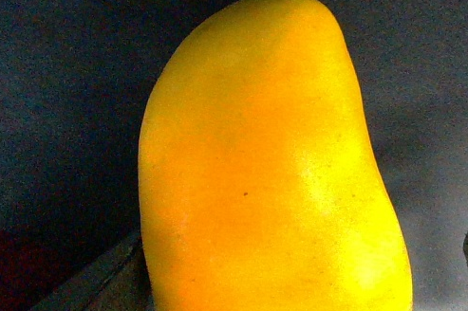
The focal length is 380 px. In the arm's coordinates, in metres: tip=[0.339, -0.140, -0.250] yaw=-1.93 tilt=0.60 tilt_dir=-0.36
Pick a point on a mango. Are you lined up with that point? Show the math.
Mango: at (271, 198)
Spot straight below the gripper: (300, 231)
Offset right in the picture ≈ -0.008 m
Offset up in the picture ≈ 0.010 m
Picture right, in the arm's axes = (cos(yaw), sin(yaw)) = (cos(-1.93), sin(-1.93)) = (-0.352, -0.936)
Picture up, in the arm's axes = (-sin(yaw), cos(yaw)) = (0.936, -0.352)
Move = offset right × picture right + offset up × picture up = -0.008 × (-0.352, -0.936) + 0.010 × (0.936, -0.352) = (0.012, 0.004) m
New position = tip + move = (0.339, -0.140) + (0.012, 0.004) = (0.351, -0.136) m
Distance to move = √(0.012² + 0.004²) = 0.013 m
Lined up (within 0.02 m)? 0.013 < 0.02, so yes
